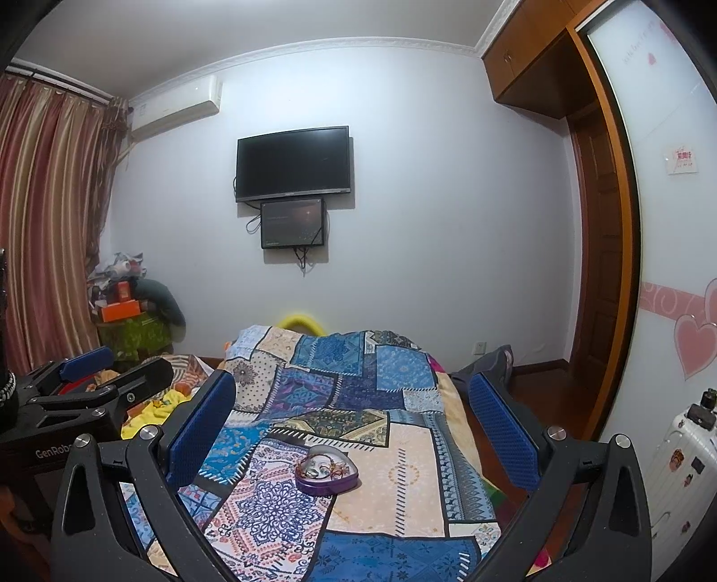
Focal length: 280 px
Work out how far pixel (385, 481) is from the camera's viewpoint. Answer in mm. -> 383 mm
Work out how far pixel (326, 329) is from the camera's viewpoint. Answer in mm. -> 1757 mm
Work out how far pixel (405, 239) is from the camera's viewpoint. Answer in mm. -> 1637 mm
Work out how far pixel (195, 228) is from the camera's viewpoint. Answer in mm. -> 1679 mm
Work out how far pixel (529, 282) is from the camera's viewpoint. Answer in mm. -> 1644 mm
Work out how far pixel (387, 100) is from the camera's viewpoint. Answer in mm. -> 1481 mm
